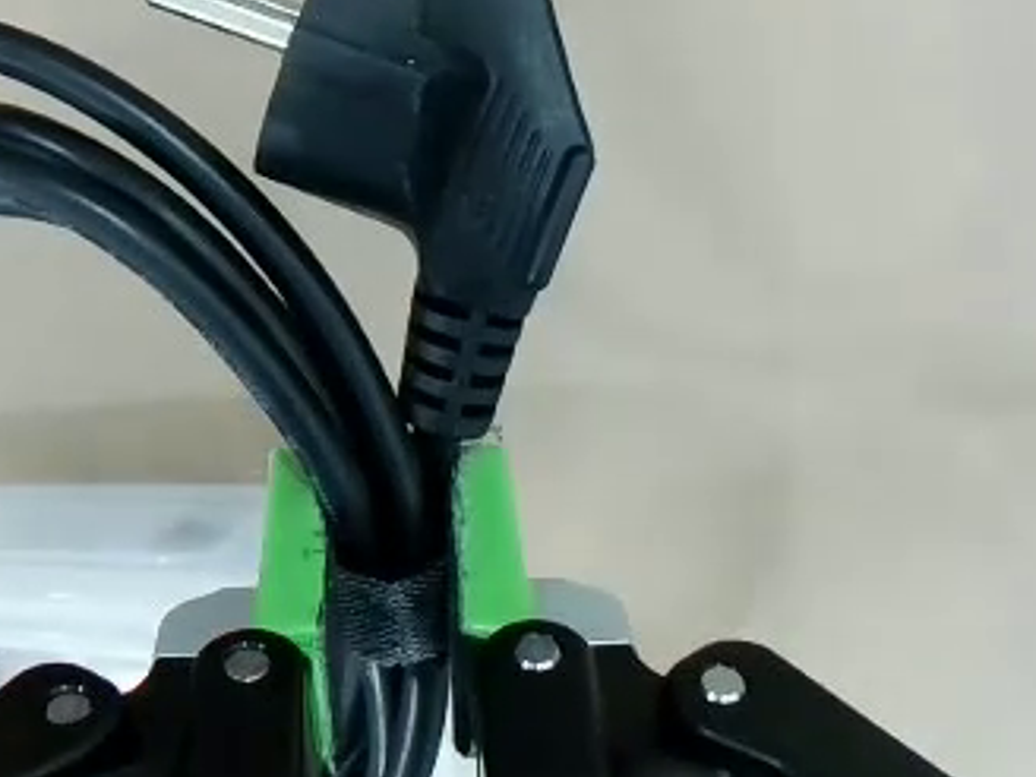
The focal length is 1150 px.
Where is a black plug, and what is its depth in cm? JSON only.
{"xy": [424, 112], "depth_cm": 12.7}
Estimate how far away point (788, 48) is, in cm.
30.2
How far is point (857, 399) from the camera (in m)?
0.325
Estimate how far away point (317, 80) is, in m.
0.126
